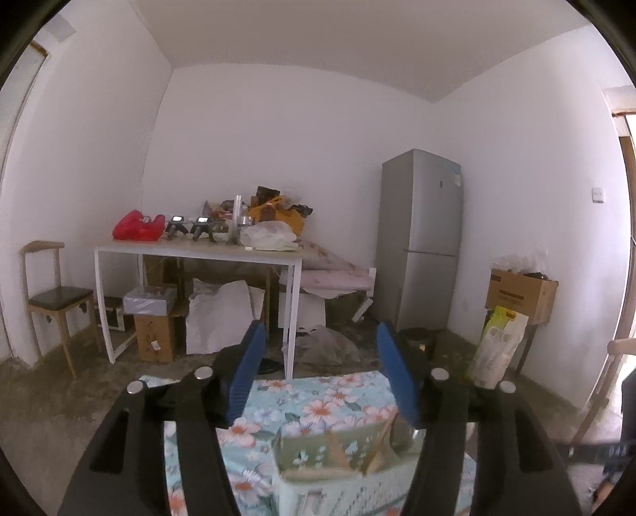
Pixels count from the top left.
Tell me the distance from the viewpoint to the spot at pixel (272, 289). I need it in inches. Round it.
74

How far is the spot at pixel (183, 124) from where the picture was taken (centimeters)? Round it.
190

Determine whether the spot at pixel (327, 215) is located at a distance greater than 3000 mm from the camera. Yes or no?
no

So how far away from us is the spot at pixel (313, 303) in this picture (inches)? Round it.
75

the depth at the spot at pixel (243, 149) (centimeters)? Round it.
205

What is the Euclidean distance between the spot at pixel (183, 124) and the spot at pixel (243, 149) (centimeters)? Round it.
76

